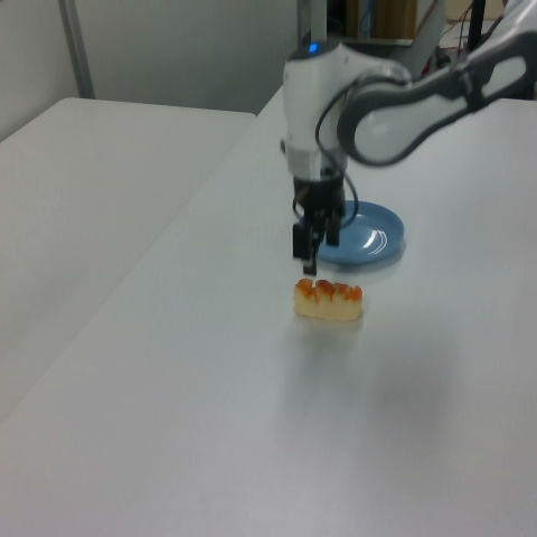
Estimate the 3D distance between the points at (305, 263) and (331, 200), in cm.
10.9
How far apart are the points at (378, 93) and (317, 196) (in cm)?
21.0
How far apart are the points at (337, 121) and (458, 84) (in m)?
0.184
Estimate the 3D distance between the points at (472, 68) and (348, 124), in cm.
15.3
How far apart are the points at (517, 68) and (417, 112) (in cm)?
11.9
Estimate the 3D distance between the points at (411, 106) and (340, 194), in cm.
22.1
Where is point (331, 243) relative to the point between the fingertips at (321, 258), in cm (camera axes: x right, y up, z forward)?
2.0, 2.6, 2.9
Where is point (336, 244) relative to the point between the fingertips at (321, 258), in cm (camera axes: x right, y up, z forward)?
2.7, 2.4, 2.5
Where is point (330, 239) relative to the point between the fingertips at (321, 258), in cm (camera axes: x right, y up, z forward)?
1.8, 3.2, 2.6
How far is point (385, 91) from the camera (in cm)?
82.2
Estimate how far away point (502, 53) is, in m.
0.775
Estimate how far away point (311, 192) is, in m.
0.988
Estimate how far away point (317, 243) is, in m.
1.028
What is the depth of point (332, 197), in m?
0.994
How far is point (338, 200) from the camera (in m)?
1.005
